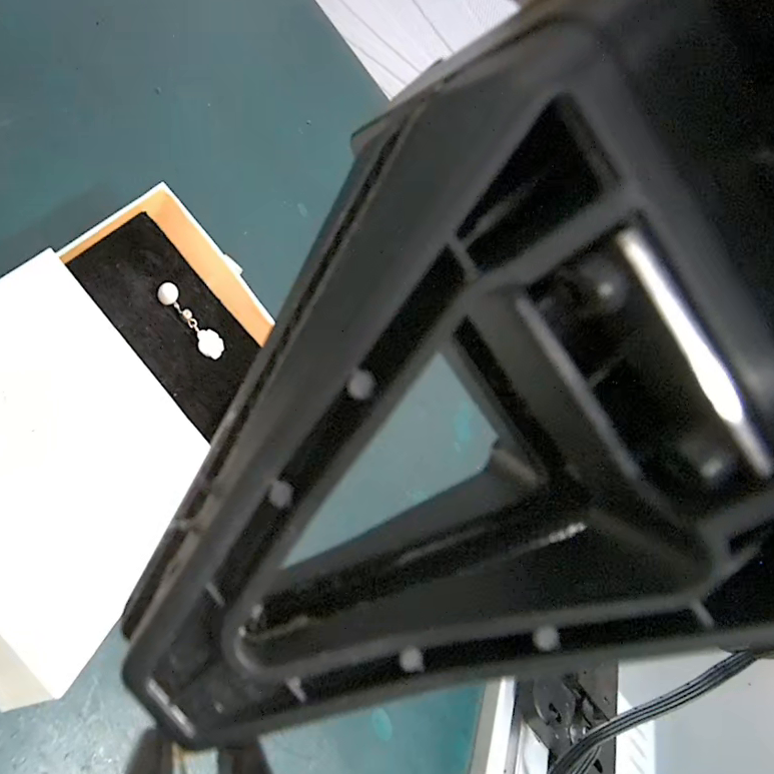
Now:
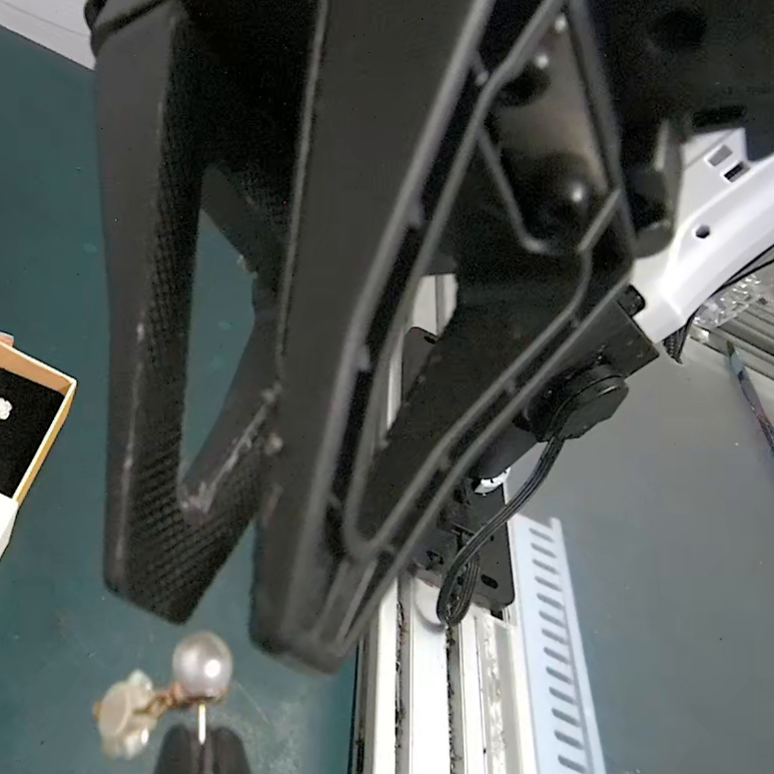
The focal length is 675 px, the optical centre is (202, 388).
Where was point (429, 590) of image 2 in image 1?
[539, 750]
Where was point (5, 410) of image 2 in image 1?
[216, 348]
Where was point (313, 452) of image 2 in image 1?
moved
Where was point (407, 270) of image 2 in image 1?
moved
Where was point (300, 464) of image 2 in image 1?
moved
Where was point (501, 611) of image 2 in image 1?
out of view
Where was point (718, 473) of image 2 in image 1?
out of view
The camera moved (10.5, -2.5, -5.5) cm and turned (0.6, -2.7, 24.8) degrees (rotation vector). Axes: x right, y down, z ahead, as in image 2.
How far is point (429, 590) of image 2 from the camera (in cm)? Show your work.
Match in image 1: (539, 750)
Lens distortion: small, but non-square pixels can throw off triangulation
Depth ≈ 37.2 cm
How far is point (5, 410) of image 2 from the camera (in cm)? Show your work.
Match in image 1: (216, 348)
Lens distortion: small
Corrected for the turn = (216, 348) rotated by (-0.6, 2.7, -24.8) degrees = (230, 346)
Disparity in x = 230 - 5 = 225 px
Pixels from centre = 230 - 202 = 28 px
Depth = (focal length × move right - pixels from centre × move ahead) / disparity = (675 × 10.5 - 28 × (-5.5)) / 225 = (7087.5 - (-154)) / 225 = 7241.5 / 225 = 32.2 cm
